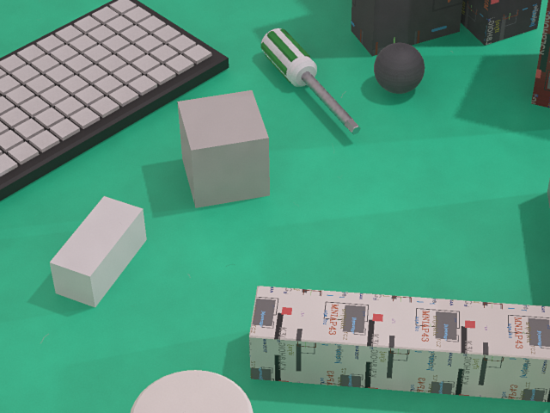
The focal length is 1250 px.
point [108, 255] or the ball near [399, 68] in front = point [108, 255]
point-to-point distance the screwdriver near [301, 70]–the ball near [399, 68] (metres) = 0.077
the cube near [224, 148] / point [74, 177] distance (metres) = 0.129
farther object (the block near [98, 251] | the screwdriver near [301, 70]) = screwdriver
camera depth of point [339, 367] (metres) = 0.769
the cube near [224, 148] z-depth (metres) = 0.868
